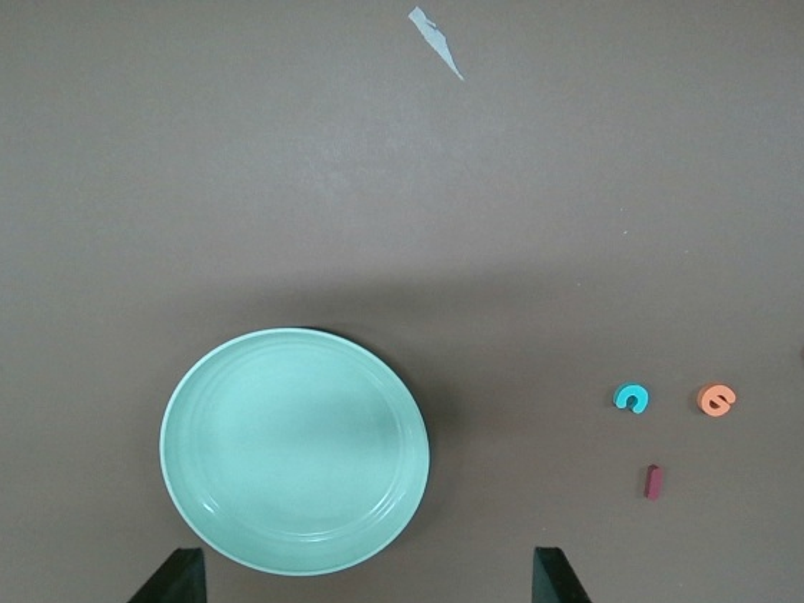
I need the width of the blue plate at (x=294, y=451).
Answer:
19.6 centimetres
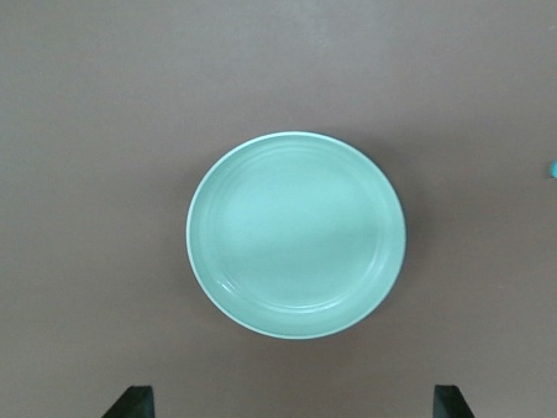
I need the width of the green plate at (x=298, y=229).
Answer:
19.7 centimetres
